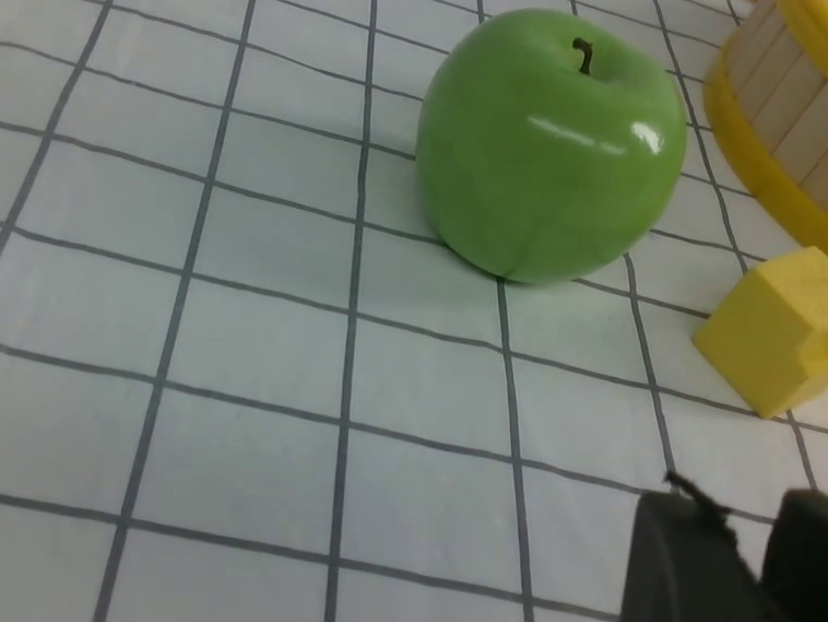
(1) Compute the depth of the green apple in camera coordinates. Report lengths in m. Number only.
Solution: 0.265
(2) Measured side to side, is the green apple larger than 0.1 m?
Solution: no
